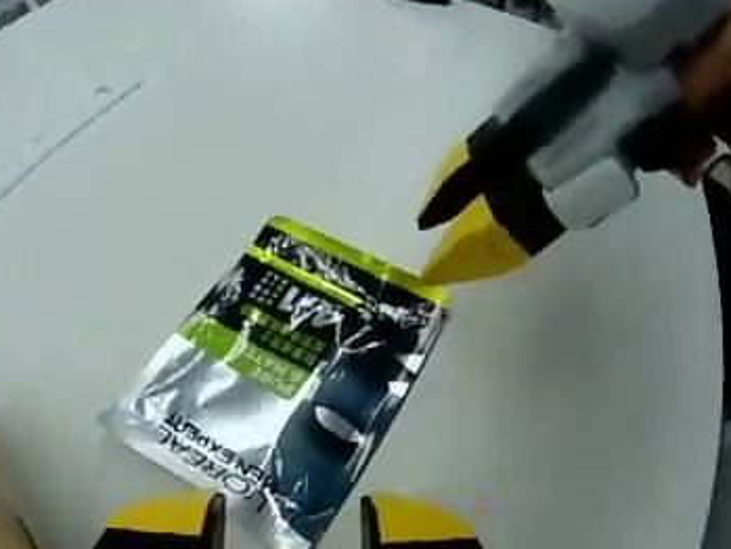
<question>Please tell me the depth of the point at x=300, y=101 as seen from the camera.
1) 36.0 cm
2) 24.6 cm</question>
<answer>1)</answer>
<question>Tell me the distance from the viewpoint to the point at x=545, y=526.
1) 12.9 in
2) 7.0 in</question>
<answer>2)</answer>
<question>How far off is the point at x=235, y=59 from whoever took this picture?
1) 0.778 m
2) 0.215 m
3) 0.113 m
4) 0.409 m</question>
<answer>4)</answer>
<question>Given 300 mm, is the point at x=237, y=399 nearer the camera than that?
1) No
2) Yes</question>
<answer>2)</answer>
